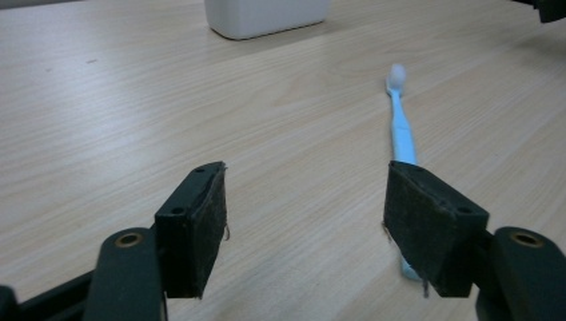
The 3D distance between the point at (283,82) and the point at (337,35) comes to 13.7 cm.
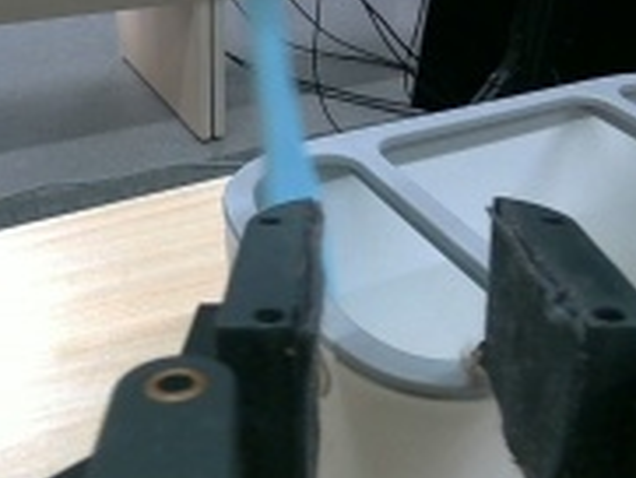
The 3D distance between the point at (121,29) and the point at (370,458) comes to 196.8 cm.
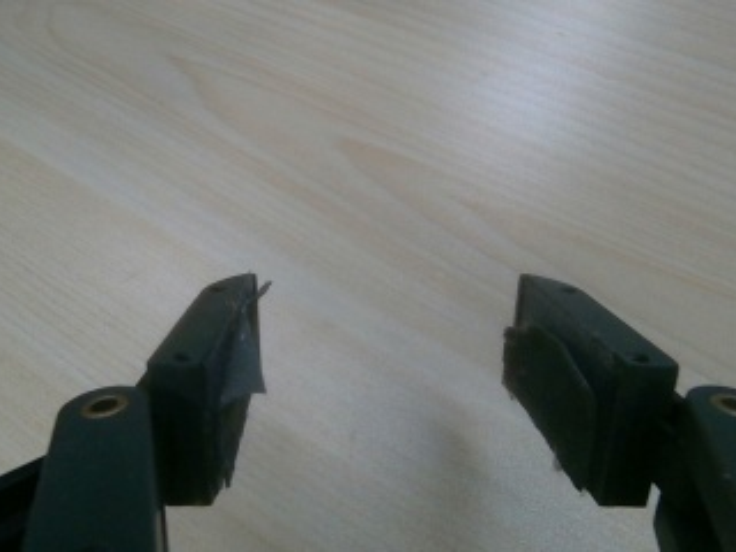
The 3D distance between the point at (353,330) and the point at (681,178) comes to 12.3 cm.
